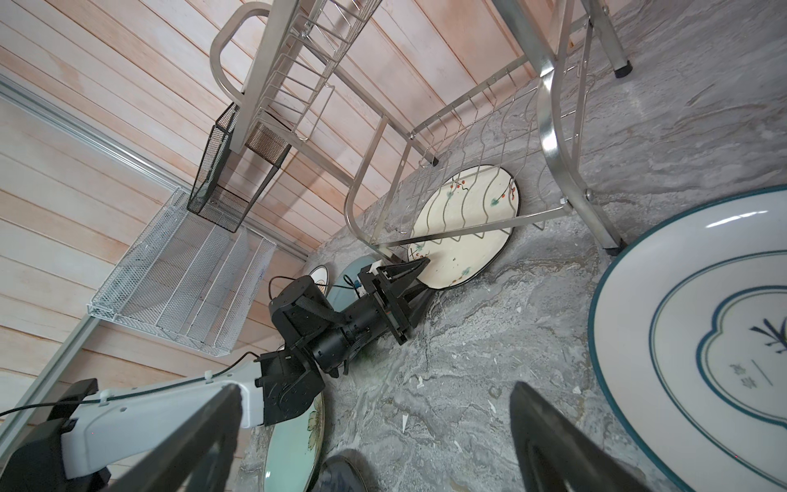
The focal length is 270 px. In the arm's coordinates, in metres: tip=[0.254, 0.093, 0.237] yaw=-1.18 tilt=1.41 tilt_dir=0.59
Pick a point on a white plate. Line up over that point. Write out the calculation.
White plate: at (690, 352)
Where the gripper would land: (619, 486)
Offset right in the picture ≈ 0.082 m
Offset up in the picture ≈ 0.056 m
Picture right, in the arm's axes = (cos(yaw), sin(yaw)) = (cos(-1.18), sin(-1.18)) = (0.381, -0.925)
Picture up, in the arm's axes = (-sin(yaw), cos(yaw)) = (0.925, 0.381)
Move = offset right × picture right + offset up × picture up = 0.082 × (0.381, -0.925) + 0.056 × (0.925, 0.381) = (0.083, -0.055) m
New position = tip + move = (0.254, 0.093) + (0.083, -0.055) = (0.337, 0.038) m
Distance to move = √(0.083² + (-0.055)²) = 0.100 m
Lined up to begin with (within 0.02 m)? 0.100 ≥ 0.02, so no
